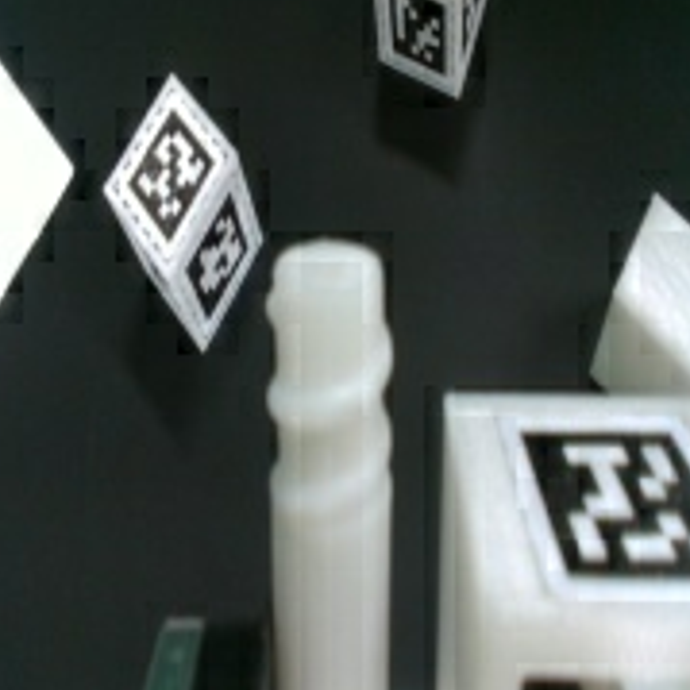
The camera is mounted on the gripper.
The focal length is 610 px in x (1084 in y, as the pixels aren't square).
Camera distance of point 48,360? Its depth is about 21.2cm.
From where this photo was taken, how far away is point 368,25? Maybe 22.5cm.
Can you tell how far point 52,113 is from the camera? It's about 23.9cm away.
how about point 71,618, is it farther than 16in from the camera No.
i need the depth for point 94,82 24.0cm, roughly.
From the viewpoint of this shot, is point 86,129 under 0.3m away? Yes.
